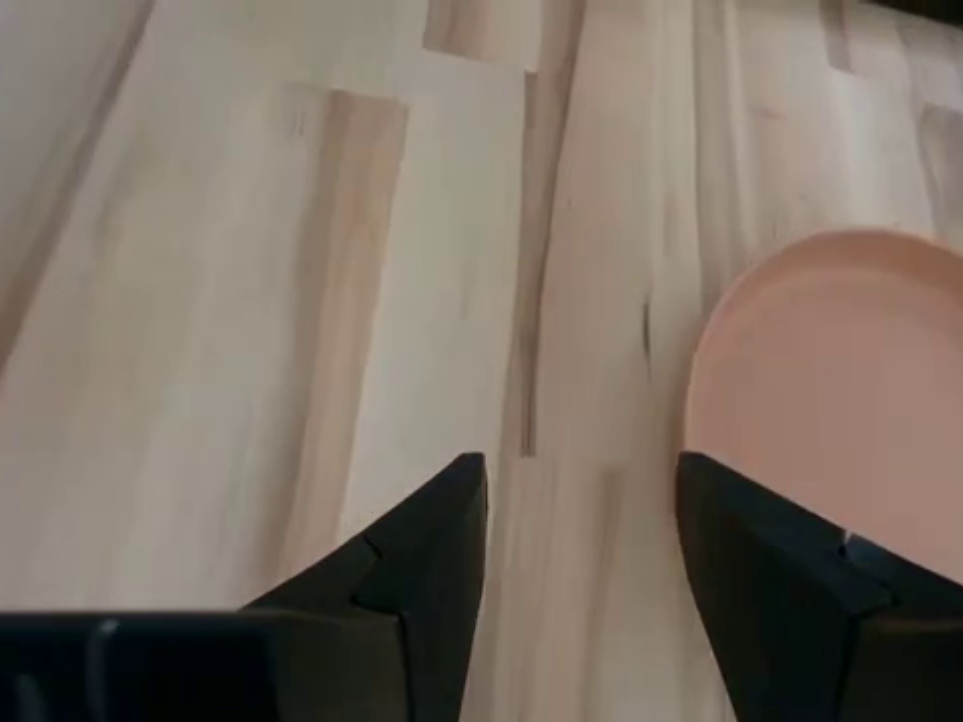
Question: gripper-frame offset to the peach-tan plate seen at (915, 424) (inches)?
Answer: 5.1in right, 1.9in down and 4.7in forward.

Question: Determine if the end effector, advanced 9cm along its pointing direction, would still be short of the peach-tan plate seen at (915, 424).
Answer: Yes.

